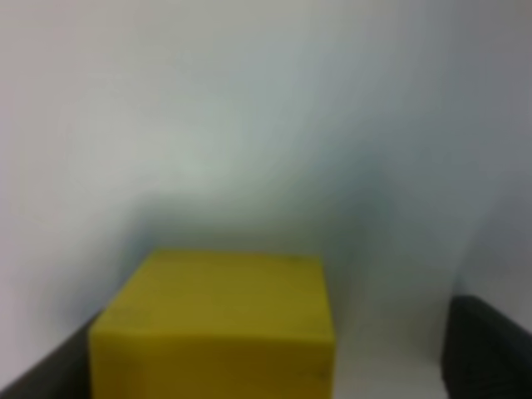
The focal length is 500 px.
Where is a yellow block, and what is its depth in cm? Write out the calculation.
Position in the image: (204, 324)
Edge pixels: (94, 324), (331, 324)
Span in the image = 331 - 94 = 237 px
Real span: about 4.1 cm
Distance from the camera = focal length * real span / span in the image = 500 * 4.1 / 237 = 8.6 cm
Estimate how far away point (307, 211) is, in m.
0.117
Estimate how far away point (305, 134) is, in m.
0.113
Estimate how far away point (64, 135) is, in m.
0.115
